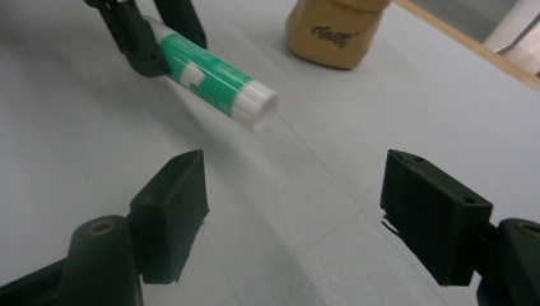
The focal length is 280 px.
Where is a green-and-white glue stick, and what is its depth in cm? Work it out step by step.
Pixel: (242, 98)
Edge pixels: (160, 49), (268, 114)
Span in the image = √((268 - 160)² + (114 - 49)²) = 126 px
Actual span ≈ 6.9 cm
Depth = focal length × actual span / span in the image = 280 × 6.9 / 126 = 15.3 cm
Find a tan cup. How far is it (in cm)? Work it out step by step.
Pixel: (330, 26)
Edge pixels: (287, 34), (373, 34)
Span in the image = 373 - 287 = 86 px
Actual span ≈ 7.7 cm
Depth = focal length × actual span / span in the image = 280 × 7.7 / 86 = 25.1 cm
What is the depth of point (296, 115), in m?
0.22
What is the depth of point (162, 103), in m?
0.20
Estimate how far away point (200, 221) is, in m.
0.09
